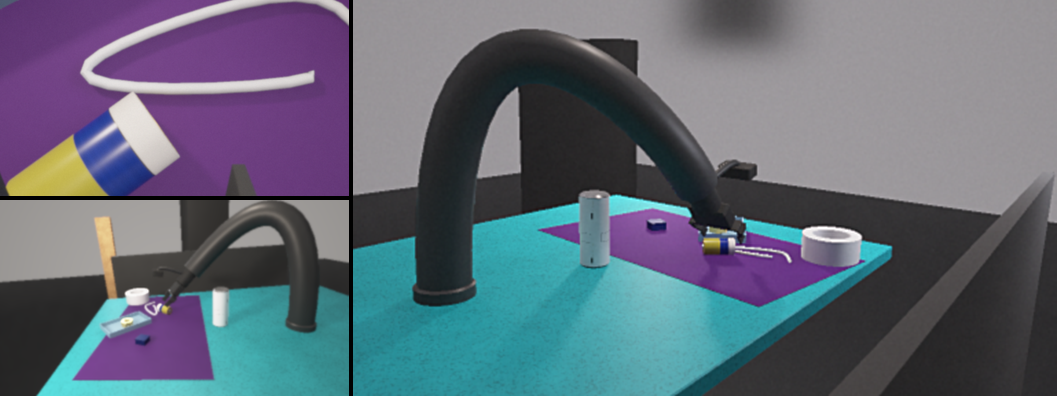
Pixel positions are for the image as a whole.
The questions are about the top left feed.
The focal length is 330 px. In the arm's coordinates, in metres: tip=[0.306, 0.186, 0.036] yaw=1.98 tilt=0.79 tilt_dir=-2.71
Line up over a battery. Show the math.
Battery: pixel (97, 160)
Where the gripper would land, going straight down: (119, 178)
Error right in the picture: about -0.008 m
Error up in the picture: about 0.007 m
Picture right, in the arm's axes = (cos(yaw), sin(yaw)) = (cos(1.98), sin(1.98)) = (-0.398, 0.917)
Picture up, in the arm's axes = (-sin(yaw), cos(yaw)) = (-0.917, -0.398)
Move = error right * picture right + error up * picture up = -0.008 * (-0.398, 0.917) + 0.007 * (-0.917, -0.398) = (-0.003, -0.010) m
New position = tip + move = (0.306, 0.186) + (-0.003, -0.010) = (0.303, 0.176) m
Distance to move = sqrt((-0.003)^2 + (-0.010)^2) = 0.010 m
Already lined up (within 0.02 m)? 0.010 < 0.02, so yes
